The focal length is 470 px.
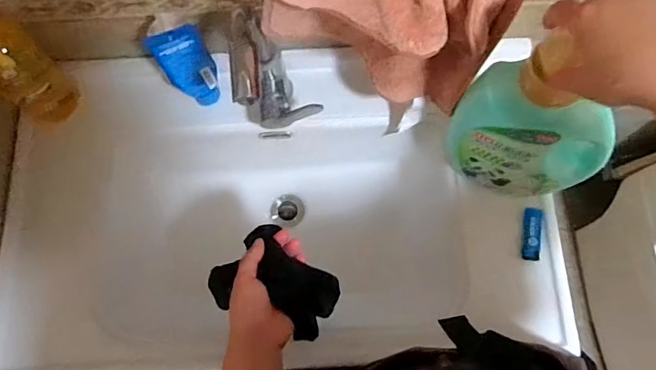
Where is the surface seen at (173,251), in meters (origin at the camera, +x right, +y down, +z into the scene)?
(-0.249, 0.108, 0.749)

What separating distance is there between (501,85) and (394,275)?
1.114 ft

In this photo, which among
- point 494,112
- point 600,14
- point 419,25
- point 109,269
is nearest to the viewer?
point 600,14

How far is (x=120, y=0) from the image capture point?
61.1cm

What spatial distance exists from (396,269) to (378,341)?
11.0 centimetres

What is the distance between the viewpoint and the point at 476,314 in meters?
0.637

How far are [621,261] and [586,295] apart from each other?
22.7 centimetres

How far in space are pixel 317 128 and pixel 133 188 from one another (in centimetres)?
31.2

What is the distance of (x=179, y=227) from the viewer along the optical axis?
75.7 cm

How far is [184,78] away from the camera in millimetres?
677

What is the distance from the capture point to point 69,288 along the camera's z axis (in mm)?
681

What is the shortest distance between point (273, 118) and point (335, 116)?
0.166m

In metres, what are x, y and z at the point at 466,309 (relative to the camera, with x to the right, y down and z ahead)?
(0.194, 0.174, 0.644)

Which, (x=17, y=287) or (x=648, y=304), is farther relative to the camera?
(x=648, y=304)

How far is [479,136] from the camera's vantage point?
556 millimetres

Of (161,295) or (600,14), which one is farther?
(161,295)

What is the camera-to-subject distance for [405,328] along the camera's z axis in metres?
0.686

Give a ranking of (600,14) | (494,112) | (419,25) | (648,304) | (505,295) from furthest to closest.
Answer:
1. (648,304)
2. (505,295)
3. (494,112)
4. (419,25)
5. (600,14)

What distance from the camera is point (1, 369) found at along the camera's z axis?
24.38 inches

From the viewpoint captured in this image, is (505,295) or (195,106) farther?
(195,106)

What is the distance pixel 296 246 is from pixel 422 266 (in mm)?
241

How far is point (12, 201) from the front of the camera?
691 mm
